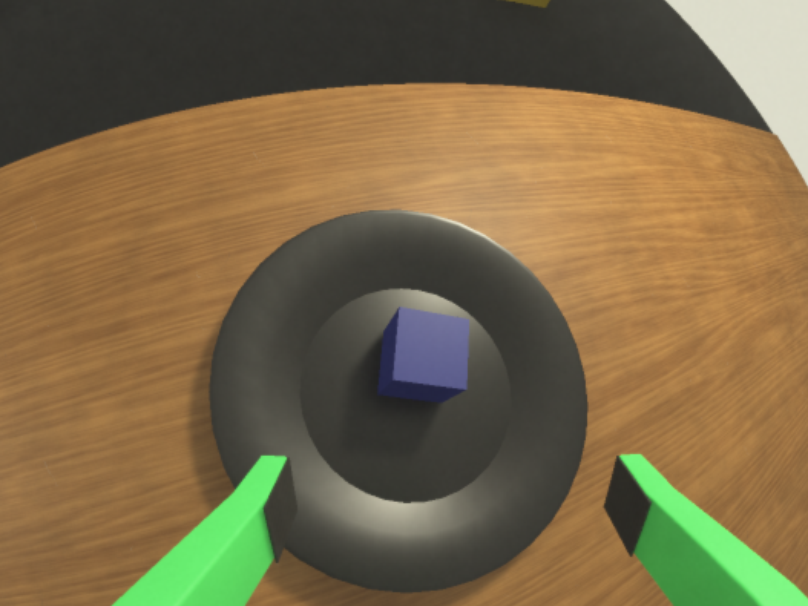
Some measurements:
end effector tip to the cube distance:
11 cm
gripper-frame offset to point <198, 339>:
left 13 cm / up 1 cm / forward 12 cm
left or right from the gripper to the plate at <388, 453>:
left
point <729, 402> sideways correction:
right 27 cm
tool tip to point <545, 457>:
15 cm
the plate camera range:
23 cm
